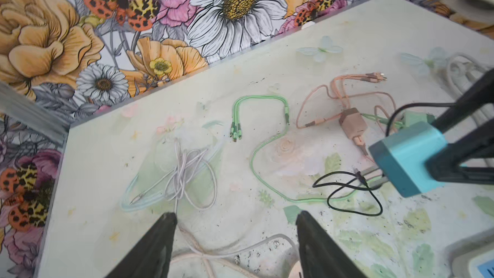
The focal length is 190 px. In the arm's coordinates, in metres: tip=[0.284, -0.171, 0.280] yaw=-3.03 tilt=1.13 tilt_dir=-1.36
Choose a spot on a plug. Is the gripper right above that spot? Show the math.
Plug: at (407, 156)
Spot straight below the gripper: (268, 255)
Offset right in the image ≈ 0.124 m
Offset up in the image ≈ 0.044 m
Image right, in the arm's axes = (cos(yaw), sin(yaw)) = (cos(-3.03), sin(-3.03)) = (-0.994, -0.111)
Image up, in the arm's axes = (-sin(yaw), cos(yaw)) = (0.111, -0.994)
Move = offset right × image right + offset up × image up = 0.124 × (-0.994, -0.111) + 0.044 × (0.111, -0.994) = (-0.118, -0.057) m
New position = tip + move = (0.284, -0.171) + (-0.118, -0.057) = (0.166, -0.228) m
Distance to move = √((-0.118)² + (-0.057)²) = 0.131 m
Lined up (within 0.02 m)? 0.131 ≥ 0.02, so no
